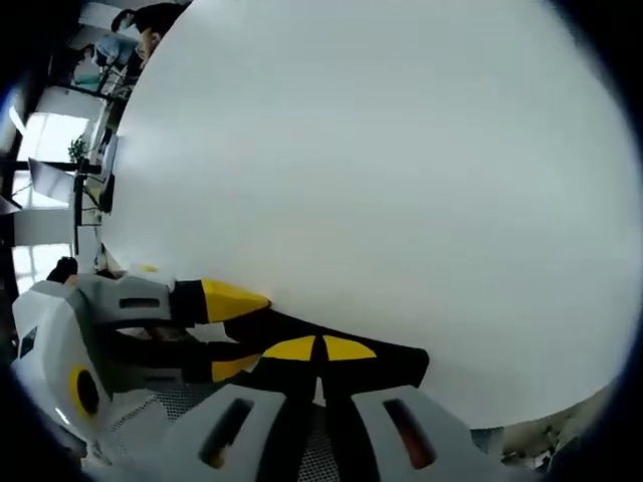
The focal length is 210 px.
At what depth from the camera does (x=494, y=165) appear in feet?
0.297

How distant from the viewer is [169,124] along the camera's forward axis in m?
0.203

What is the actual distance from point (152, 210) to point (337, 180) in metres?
0.251

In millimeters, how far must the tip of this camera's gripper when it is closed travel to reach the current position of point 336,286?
27

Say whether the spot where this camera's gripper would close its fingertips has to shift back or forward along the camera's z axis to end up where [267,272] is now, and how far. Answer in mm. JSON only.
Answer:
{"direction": "forward", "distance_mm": 21}

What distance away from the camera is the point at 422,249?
0.365 feet

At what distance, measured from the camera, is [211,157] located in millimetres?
167

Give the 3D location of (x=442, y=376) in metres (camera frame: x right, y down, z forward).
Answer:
(0.084, 0.093, 0.106)

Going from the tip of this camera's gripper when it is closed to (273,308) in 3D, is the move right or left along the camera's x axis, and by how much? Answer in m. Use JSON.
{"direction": "left", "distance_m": 0.046}

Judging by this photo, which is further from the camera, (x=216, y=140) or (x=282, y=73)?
(x=216, y=140)

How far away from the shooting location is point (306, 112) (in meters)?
0.132

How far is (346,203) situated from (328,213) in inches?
0.51

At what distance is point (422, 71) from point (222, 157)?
0.175 metres

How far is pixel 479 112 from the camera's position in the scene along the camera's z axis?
0.293ft

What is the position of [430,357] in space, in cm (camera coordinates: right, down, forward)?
(7.2, 7.7, 10.9)

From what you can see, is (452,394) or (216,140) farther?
(216,140)

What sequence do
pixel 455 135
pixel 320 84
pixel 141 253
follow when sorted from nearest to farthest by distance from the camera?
pixel 455 135
pixel 320 84
pixel 141 253

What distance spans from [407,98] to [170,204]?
0.818 feet

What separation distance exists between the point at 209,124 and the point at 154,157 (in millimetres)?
134

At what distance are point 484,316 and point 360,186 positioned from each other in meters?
0.115

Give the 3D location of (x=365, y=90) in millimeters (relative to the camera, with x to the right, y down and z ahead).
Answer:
(31, -102, 116)

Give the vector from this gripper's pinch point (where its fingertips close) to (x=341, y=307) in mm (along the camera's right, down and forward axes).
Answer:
(2, -13, 3)

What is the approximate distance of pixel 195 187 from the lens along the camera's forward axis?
0.578ft

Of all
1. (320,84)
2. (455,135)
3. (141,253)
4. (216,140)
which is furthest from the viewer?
(141,253)

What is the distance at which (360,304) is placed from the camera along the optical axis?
126mm

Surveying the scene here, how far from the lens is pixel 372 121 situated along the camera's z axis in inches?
4.59
